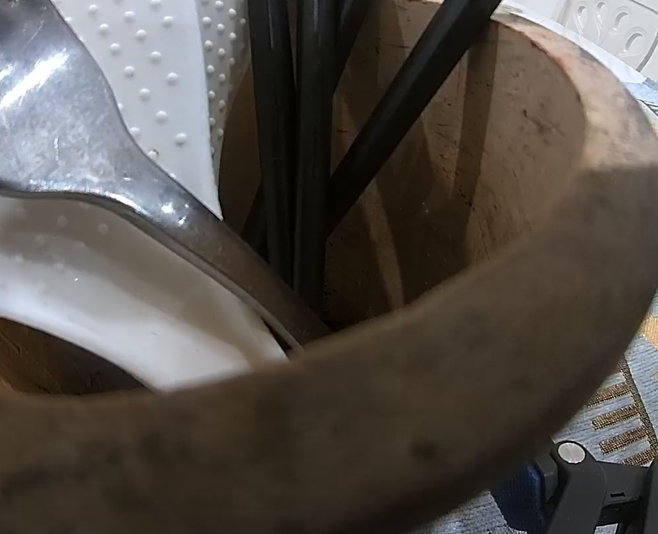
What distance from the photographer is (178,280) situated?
0.054m

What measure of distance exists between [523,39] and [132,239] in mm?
59

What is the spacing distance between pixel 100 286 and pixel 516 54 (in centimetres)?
6.6

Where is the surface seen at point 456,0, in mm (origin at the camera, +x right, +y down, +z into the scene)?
(21, -40, 49)

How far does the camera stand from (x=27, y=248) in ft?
0.138

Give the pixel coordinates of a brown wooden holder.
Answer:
(285, 441)

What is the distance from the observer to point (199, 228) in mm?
53

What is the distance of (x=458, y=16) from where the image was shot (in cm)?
5.1

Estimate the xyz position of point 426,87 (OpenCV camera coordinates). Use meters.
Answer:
(0.016, -0.029, 0.060)

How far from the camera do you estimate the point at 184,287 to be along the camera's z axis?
54mm

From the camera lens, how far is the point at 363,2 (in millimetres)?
66

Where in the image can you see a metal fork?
(22,119)

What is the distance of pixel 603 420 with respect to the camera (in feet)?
0.406

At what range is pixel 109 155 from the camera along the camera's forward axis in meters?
0.046
